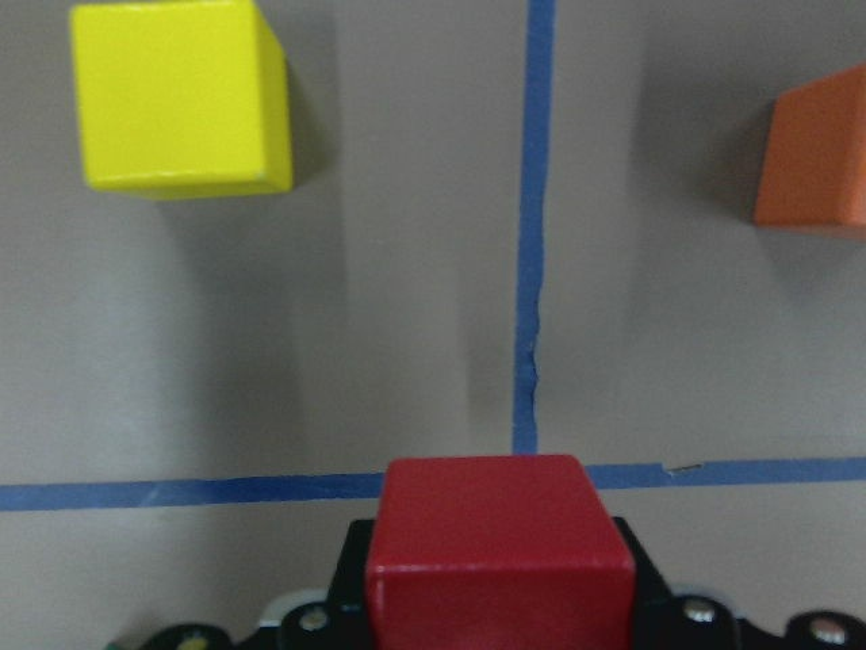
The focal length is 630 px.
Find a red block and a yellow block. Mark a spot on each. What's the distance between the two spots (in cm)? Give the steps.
Red block: pixel (501, 554), depth ≈ 11.5 cm
Yellow block: pixel (181, 87), depth ≈ 16.9 cm
Gap in the image plane ≈ 13.3 cm
Depth gap = 16.9 − 11.5 = 5.4 cm
Total distance = √(gap in the image plane² + depth gap²) = √(13.3² + 5.4²) = 14.4 cm
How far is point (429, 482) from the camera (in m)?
0.141
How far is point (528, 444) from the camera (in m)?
0.237
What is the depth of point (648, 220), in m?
0.230
